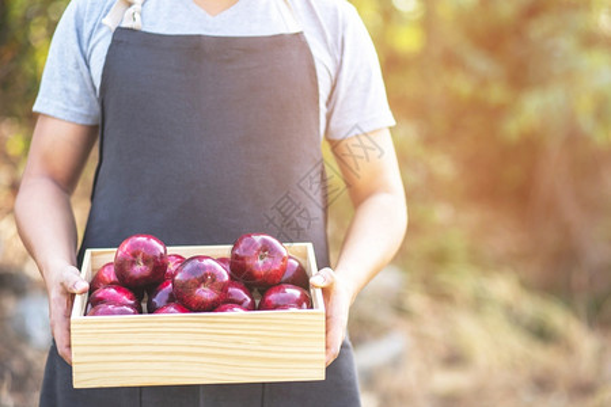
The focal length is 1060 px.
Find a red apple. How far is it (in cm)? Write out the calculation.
Position in the image: (201, 284)
Edges: (174, 289), (228, 277)
Span in pixels = sqrt((228 - 174)^2 + (289 - 277)^2) = 55 px
Actual span: about 7.6 cm
Distance = focal length * actual span / span in pixels = 1060 * 7.6 / 55 = 146.5 cm
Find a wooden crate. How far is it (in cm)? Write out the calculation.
Position in the image: (198, 338)
Edges: (73, 343), (323, 335)
Span in pixels = sqrt((323 - 73)^2 + (343 - 335)^2) = 250 px
Actual span: about 33.0 cm
Distance = focal length * actual span / span in pixels = 1060 * 33.0 / 250 = 139.9 cm
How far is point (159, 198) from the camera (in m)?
1.688
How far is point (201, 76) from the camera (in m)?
1.691
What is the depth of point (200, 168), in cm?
167.9
